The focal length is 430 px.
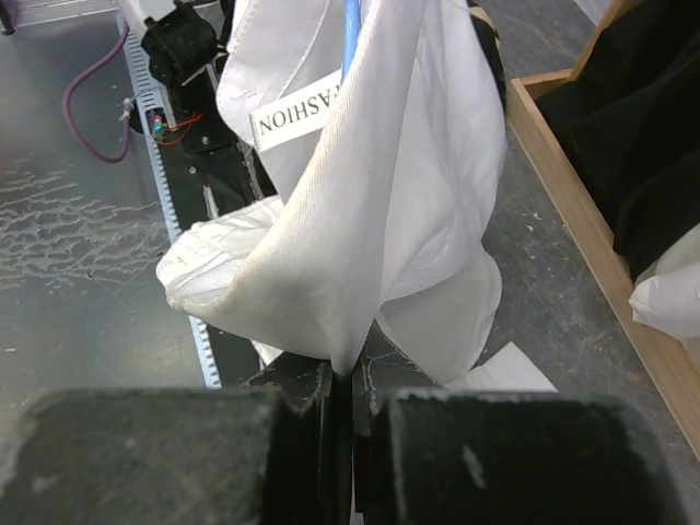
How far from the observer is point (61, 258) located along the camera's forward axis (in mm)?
544

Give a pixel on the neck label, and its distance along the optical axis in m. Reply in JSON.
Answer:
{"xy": [295, 115], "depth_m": 0.128}

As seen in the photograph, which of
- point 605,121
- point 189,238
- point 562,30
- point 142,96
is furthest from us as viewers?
point 562,30

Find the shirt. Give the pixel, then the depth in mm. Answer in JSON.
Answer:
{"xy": [361, 219], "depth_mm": 82}

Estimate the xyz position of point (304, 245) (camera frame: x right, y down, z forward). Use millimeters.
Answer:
(-8, -3, 74)

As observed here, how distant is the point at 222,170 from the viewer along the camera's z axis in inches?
24.21

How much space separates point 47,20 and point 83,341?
1.902ft

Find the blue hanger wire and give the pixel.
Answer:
[350, 33]

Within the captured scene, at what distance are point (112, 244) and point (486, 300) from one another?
0.494 meters

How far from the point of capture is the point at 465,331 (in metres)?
0.531

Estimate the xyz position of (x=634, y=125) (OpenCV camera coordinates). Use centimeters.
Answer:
(26.2, -12.7, 38.8)

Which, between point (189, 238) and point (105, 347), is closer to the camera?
point (189, 238)

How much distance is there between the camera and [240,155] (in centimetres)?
62.7

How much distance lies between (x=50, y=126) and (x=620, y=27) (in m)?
0.806

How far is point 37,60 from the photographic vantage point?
0.677 meters

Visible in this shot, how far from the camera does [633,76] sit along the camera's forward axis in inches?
22.05

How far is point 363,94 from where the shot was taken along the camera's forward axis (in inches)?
3.12

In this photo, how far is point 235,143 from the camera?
0.636 m

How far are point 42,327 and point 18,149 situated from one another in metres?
0.282

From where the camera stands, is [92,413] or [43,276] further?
[43,276]
